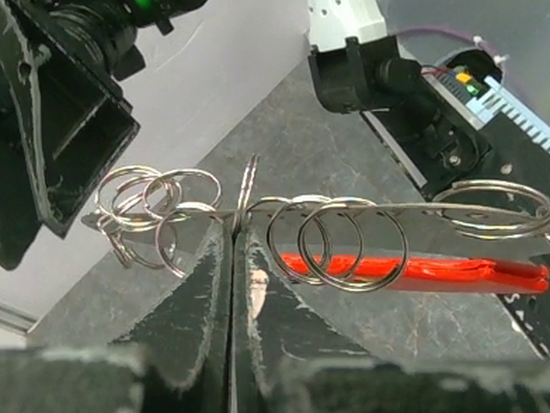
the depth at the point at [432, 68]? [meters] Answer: about 0.697 m
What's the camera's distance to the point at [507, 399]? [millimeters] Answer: about 34 mm
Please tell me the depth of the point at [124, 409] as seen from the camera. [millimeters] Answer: about 33 mm
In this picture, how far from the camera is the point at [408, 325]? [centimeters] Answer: about 57.9 cm
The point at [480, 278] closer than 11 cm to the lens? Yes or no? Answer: no
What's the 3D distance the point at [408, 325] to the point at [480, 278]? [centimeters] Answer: about 42.3 cm
